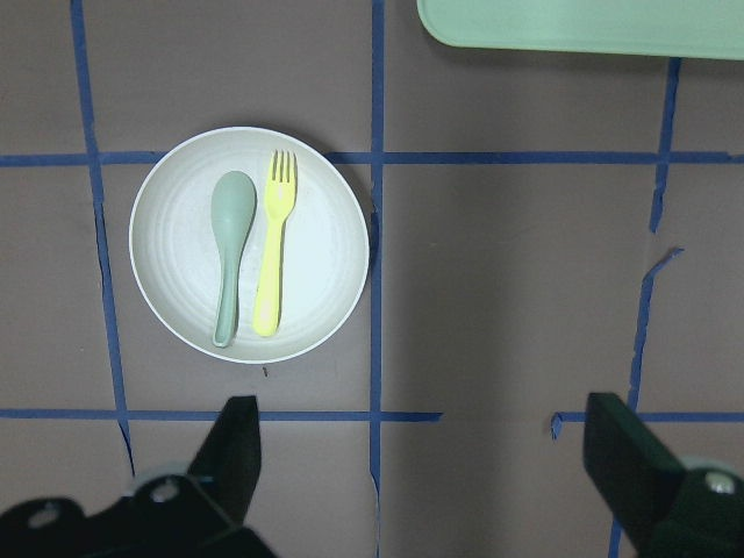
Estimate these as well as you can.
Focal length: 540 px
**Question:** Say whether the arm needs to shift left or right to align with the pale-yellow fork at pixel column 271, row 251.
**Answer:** For the pale-yellow fork at pixel column 271, row 251, it's left.

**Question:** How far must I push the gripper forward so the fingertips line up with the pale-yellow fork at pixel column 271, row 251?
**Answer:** The pale-yellow fork at pixel column 271, row 251 is 306 mm ahead.

